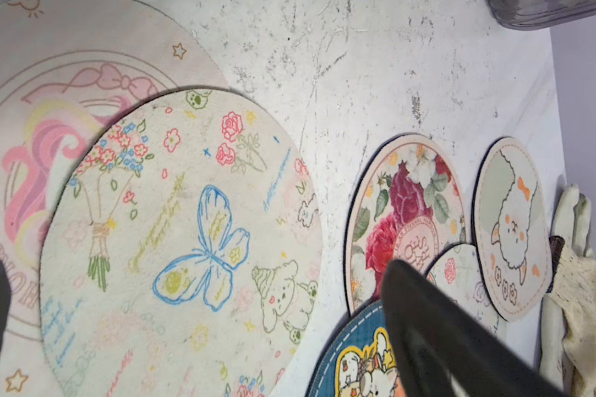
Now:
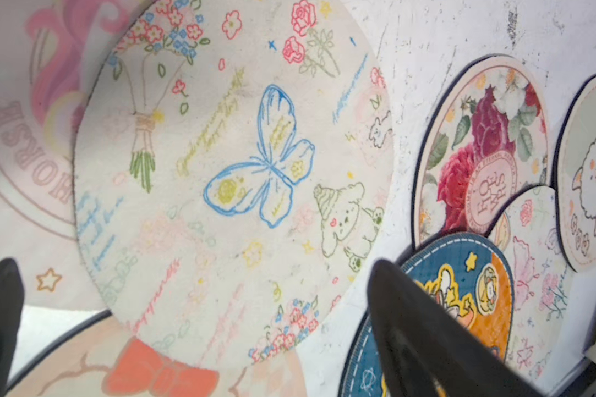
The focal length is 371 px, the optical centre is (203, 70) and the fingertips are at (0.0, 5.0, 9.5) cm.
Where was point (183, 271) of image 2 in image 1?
[136, 360]
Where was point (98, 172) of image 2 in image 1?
[61, 278]
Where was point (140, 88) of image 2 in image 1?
[96, 202]
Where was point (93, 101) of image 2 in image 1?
[57, 217]
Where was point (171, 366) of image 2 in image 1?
out of view
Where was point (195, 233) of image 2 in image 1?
[146, 323]
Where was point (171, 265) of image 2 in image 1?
[125, 355]
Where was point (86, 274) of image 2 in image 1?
[49, 372]
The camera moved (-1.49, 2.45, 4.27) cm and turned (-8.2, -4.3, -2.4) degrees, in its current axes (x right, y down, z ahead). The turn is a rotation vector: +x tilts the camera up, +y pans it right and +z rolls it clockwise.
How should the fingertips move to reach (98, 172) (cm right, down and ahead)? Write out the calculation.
Same point in image 1: (61, 278)
Lens distortion: small, but non-square pixels can throw off triangulation
Depth by eye: about 14.3 cm
Right of the camera: about -4.0 cm
Down from the camera: about 3.7 cm
Offset = (right, down, depth) - fingertips = (-4.0, 3.7, 14.3) - (0.0, 5.0, 9.5) = (-4.0, -1.3, 4.8) cm
Between the fingers? no
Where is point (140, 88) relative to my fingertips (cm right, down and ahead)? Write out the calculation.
Same point in image 1: (96, 202)
Lens distortion: small, but non-square pixels can throw off triangulation
Depth by eye: about 14.8 cm
Right of the camera = (x - centre x) * depth / focal length = (140 - 203) * 14.8 / 371 = -2.5 cm
Down from the camera = (y - centre y) * depth / focal length = (88 - 70) * 14.8 / 371 = 0.7 cm
Offset = (right, down, depth) - fingertips = (-2.5, 0.7, 14.8) - (0.0, 5.0, 9.5) = (-2.5, -4.3, 5.3) cm
Between the fingers? no
